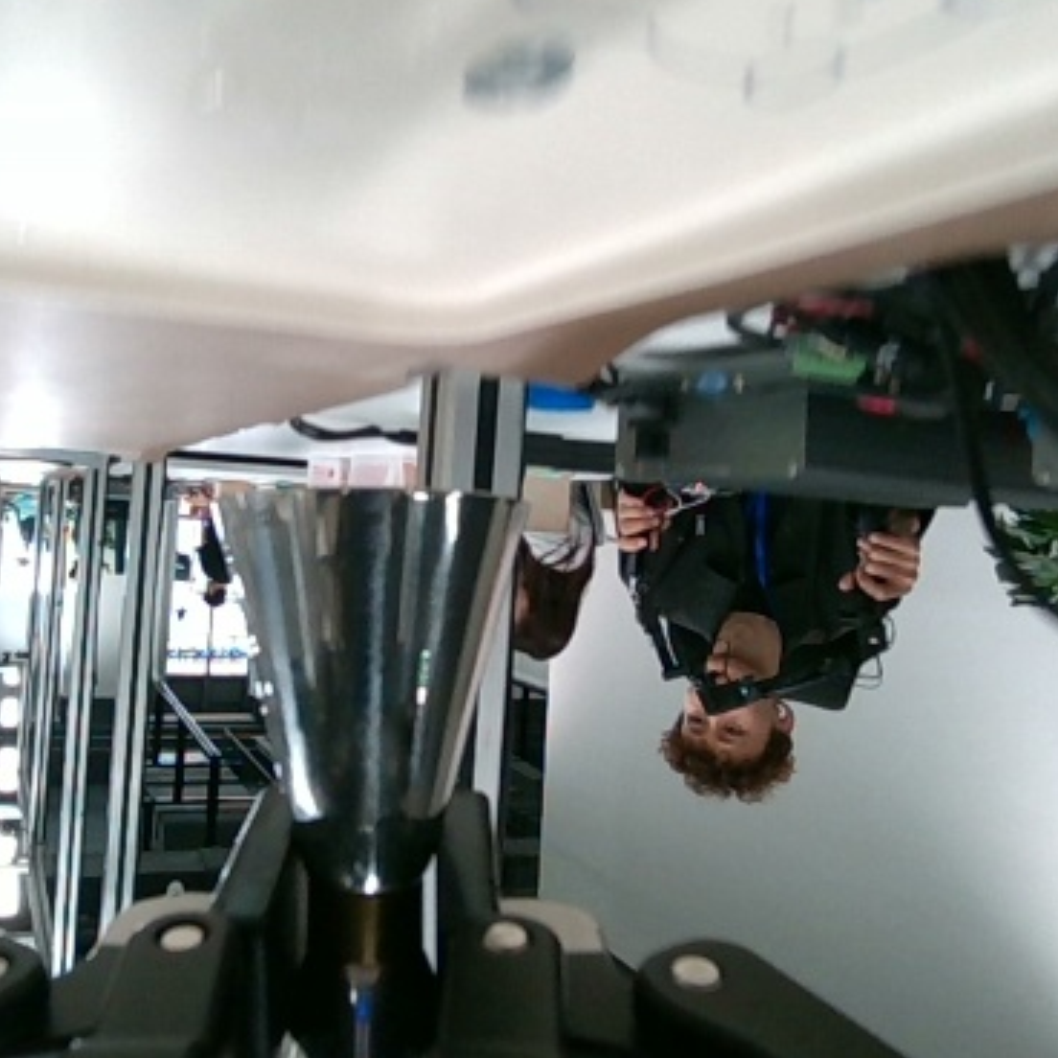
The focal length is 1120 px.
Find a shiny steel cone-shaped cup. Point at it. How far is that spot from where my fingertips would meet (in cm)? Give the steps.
Where the fingertips would meet: pixel (370, 896), depth ≈ 16.4 cm
Shiny steel cone-shaped cup: pixel (378, 590), depth ≈ 12.7 cm
Forward = object depth − fingertip depth = 12.7 − 16.4 = -3.7 cm
Right of the fingertips ≈ 0.3 cm
Down from the fingertips ≈ -4.9 cm
Total distance = √(forward² + right² + down²) = √((-3.7)² + 0.3² + (-4.9)²) = 6.1 cm
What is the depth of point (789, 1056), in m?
0.097
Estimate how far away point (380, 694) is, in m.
0.129
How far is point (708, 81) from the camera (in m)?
0.185
